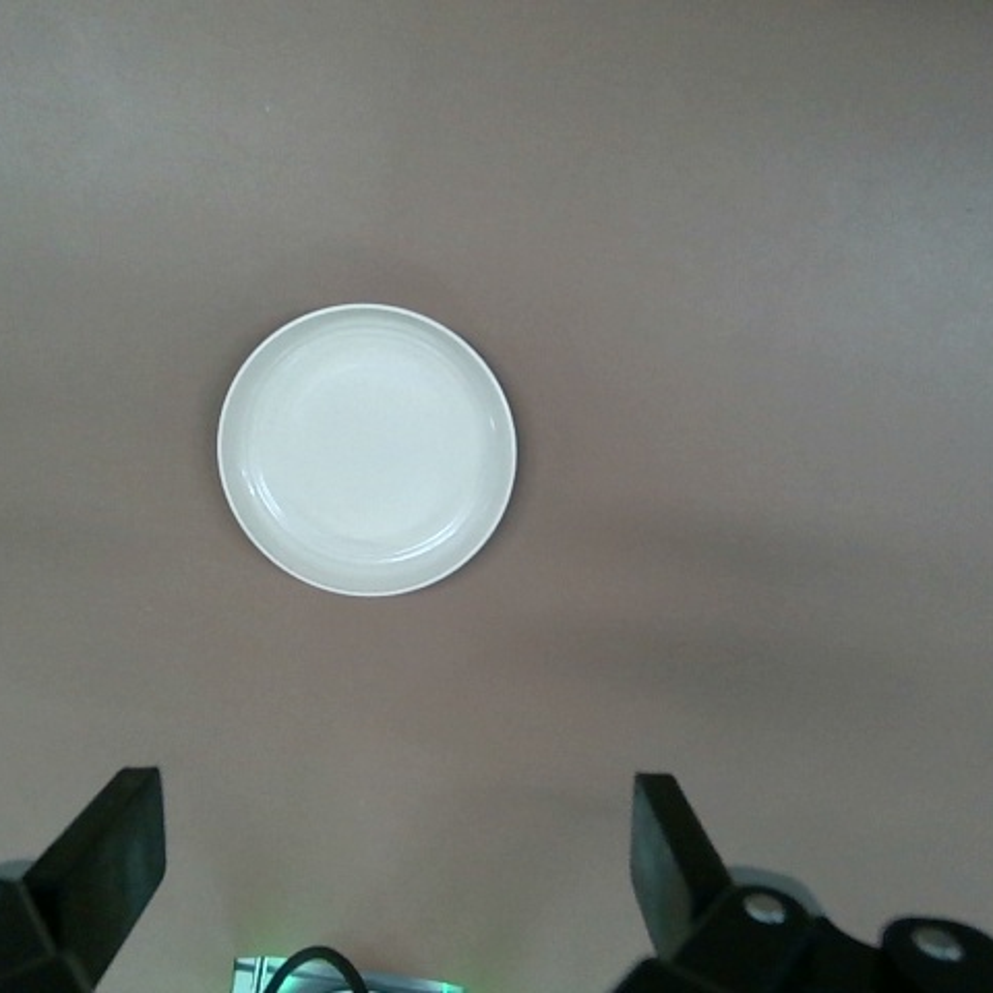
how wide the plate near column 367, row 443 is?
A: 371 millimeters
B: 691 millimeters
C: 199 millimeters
C
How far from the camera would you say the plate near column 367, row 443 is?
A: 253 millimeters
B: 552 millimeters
B
